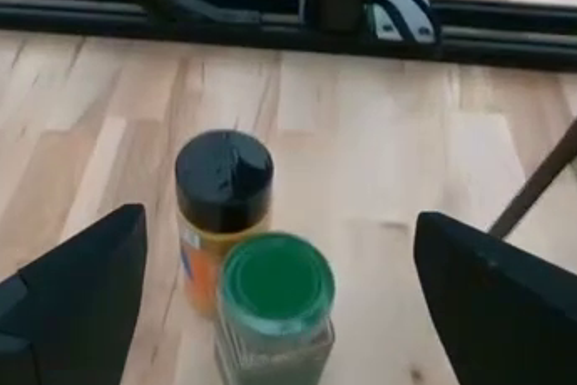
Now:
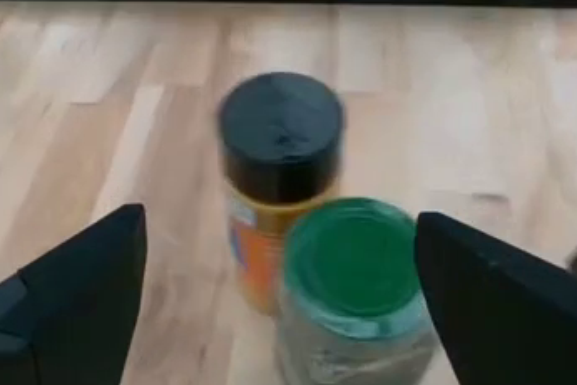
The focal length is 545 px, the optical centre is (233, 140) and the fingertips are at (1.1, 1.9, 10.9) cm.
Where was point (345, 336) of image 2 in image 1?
[263, 334]
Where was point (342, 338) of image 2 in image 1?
[261, 336]
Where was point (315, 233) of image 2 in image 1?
[245, 258]
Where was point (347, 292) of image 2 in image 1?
[265, 301]
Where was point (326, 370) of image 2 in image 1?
[248, 359]
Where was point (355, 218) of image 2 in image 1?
[275, 247]
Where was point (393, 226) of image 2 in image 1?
[304, 254]
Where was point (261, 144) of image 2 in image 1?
[207, 187]
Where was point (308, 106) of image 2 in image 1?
[246, 159]
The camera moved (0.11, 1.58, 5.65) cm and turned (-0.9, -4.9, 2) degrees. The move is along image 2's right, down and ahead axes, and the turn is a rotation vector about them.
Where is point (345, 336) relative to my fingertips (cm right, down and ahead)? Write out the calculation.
Match in image 1: (263, 334)
Lens distortion: small
With the camera's turn undone = (263, 334) rotated by (0.9, 4.9, -2) degrees = (316, 324)
Disparity in x = 316 - 345 = -29 px
Pixels from centre = 316 - 233 = 83 px
Depth = (focal length · move right - pixels from centre · move ahead) / disparity = (545 · 0.11 - 83 · 5.65) / (-29) = (59.95 - 468.95) / (-29) = -409 / (-29) = 14.1 cm
Right of the camera = (x - centre x) · depth / focal length = (345 - 233) · 14.1 / 545 = 2.9 cm
Down from the camera = (y - centre y) · depth / focal length = (336 - 140) · 14.1 / 545 = 5.1 cm
From the fingertips = (right, down, depth) - fingertips = (2.9, 5.1, 14.1) - (1.1, 1.9, 10.9) = (1.8, 3.2, 3.2) cm
Between the fingers? no
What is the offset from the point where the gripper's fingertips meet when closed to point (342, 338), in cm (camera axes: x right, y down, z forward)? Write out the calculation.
Match in image 1: (261, 336)
Lens distortion: small
With the camera's turn undone = (261, 336) rotated by (0.9, 4.9, -2) degrees = (314, 326)
Disparity in x = 314 - 342 = -28 px
Pixels from centre = 314 - 233 = 81 px
Depth = (focal length · move right - pixels from centre · move ahead) / disparity = (545 · 0.11 - 81 · 5.65) / (-28) = (59.95 - 457.65) / (-28) = -397.7 / (-28) = 14.2 cm
Right of the camera = (x - centre x) · depth / focal length = (342 - 233) · 14.2 / 545 = 2.8 cm
Down from the camera = (y - centre y) · depth / focal length = (338 - 140) · 14.2 / 545 = 5.2 cm
From the fingertips = (right, down, depth) - fingertips = (2.8, 5.2, 14.2) - (1.1, 1.9, 10.9) = (1.7, 3.3, 3.3) cm
Between the fingers? no
